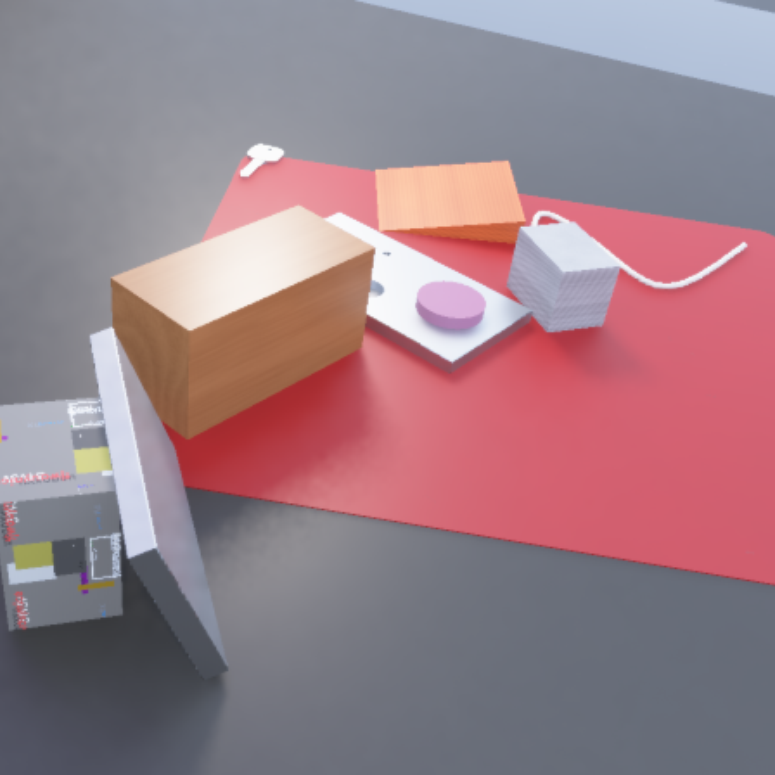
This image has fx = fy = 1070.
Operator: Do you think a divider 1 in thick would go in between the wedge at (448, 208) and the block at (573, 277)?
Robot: Yes.
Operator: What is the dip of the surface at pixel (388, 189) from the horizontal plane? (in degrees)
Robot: 10°.
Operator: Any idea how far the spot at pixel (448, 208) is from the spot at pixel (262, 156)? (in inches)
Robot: 6 in.
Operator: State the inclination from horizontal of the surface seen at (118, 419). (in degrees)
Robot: 21°.
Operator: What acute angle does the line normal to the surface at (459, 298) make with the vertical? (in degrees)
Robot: 0°.
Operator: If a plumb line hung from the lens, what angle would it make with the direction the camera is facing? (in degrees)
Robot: 54°.
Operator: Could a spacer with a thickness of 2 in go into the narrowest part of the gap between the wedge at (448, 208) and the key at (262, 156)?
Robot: Yes.
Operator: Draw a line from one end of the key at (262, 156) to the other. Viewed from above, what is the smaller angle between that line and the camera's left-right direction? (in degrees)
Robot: 72°.
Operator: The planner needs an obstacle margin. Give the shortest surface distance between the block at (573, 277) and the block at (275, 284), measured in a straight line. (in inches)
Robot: 5 in.
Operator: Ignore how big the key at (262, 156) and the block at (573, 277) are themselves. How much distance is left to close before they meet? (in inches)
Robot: 8 in.
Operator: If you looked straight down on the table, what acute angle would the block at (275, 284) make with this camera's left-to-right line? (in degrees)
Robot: 49°.
